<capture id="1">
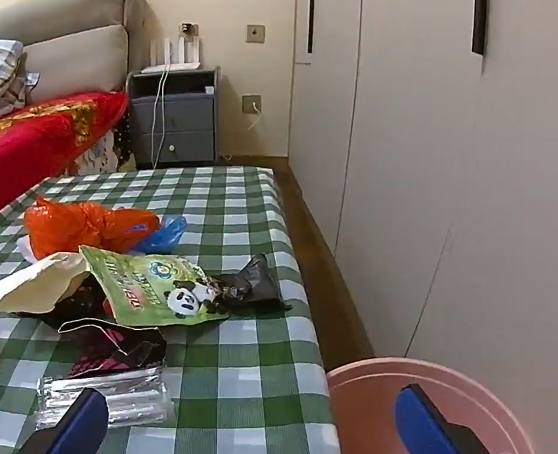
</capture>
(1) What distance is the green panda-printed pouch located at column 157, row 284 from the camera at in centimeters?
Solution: 30.7 centimetres.
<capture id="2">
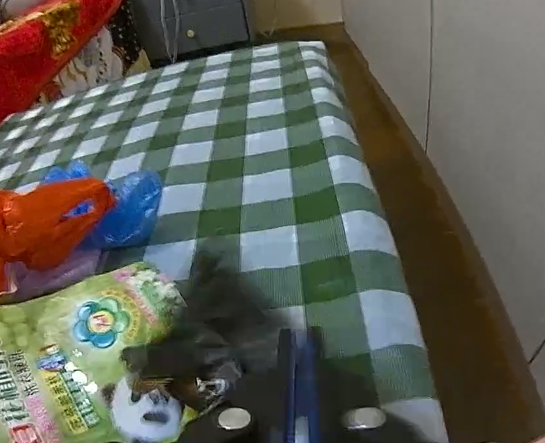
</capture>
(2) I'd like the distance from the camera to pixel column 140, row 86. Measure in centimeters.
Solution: 46.8 centimetres.
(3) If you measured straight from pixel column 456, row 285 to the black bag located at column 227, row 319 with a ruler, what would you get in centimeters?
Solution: 48.4 centimetres.
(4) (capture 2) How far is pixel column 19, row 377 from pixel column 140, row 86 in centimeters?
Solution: 41.7 centimetres.
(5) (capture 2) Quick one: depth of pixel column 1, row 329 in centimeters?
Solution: 14.0 centimetres.
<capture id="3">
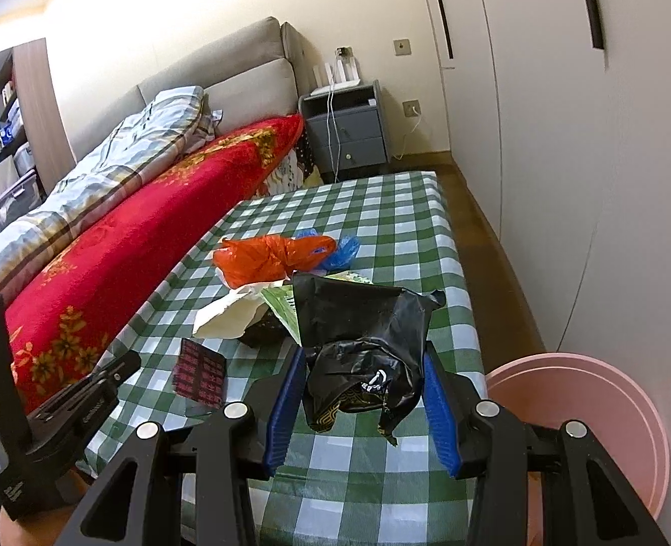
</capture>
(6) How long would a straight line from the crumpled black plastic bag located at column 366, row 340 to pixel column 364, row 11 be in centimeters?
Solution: 168.3 centimetres.
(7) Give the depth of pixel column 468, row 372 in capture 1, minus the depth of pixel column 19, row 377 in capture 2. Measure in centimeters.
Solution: 22.8 centimetres.
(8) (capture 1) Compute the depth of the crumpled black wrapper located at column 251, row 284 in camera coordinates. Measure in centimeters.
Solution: 33.5 centimetres.
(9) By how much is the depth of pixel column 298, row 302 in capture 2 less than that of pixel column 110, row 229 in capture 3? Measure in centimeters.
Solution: 32.5 centimetres.
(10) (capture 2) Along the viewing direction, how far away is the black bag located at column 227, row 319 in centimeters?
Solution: 17.0 centimetres.
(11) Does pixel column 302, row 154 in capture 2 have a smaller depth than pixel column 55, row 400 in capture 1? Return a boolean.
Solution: False
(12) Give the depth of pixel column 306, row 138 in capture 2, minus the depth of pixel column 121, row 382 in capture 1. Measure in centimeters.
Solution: 7.5 centimetres.
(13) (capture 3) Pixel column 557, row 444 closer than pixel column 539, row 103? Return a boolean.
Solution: True
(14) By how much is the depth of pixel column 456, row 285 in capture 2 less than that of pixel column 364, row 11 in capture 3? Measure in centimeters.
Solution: 58.6 centimetres.
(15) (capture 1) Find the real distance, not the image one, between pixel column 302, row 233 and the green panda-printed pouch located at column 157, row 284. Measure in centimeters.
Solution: 91.3 centimetres.
